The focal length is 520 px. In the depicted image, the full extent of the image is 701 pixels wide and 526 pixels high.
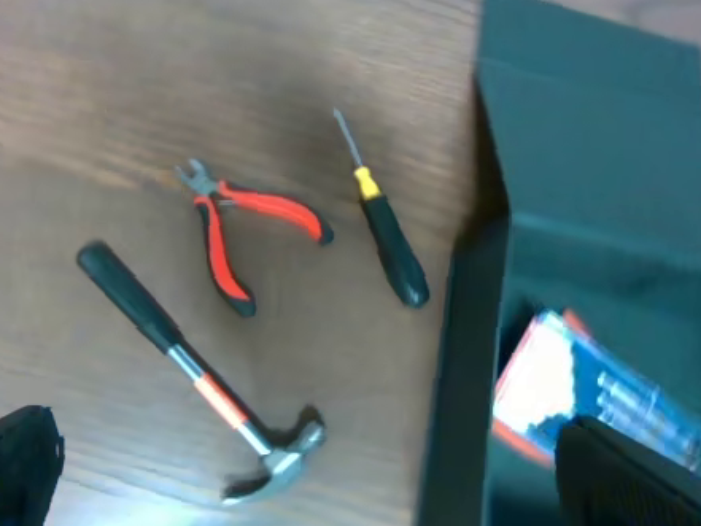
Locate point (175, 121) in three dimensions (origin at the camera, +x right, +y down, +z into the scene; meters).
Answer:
(-0.118, -0.096, 0.339)

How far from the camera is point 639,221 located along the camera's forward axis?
0.311m

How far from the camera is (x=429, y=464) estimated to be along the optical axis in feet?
1.023

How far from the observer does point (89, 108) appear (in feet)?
1.077

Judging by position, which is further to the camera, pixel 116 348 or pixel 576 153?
pixel 576 153

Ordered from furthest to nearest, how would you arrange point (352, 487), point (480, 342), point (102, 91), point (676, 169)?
point (676, 169) > point (102, 91) > point (352, 487) > point (480, 342)

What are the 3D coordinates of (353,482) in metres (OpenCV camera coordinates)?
(0.001, 0.129, 0.304)

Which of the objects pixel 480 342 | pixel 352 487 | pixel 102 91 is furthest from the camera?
pixel 102 91

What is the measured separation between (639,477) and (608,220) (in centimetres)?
25.6

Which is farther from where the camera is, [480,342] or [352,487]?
[352,487]

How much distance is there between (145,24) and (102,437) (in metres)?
0.278

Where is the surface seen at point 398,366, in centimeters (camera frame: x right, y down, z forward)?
(2.9, 6.5, 32.9)

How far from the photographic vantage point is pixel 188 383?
0.298 meters

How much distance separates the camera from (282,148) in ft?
1.153

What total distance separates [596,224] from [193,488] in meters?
0.269

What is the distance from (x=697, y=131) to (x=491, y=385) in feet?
1.016

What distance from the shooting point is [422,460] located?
31.7 centimetres

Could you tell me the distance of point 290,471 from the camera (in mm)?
288

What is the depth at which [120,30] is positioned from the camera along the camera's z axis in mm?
348

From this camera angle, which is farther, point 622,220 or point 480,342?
point 622,220

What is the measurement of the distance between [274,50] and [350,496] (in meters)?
0.305

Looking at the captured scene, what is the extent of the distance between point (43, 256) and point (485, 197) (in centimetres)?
29.5

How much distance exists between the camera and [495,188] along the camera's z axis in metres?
0.380
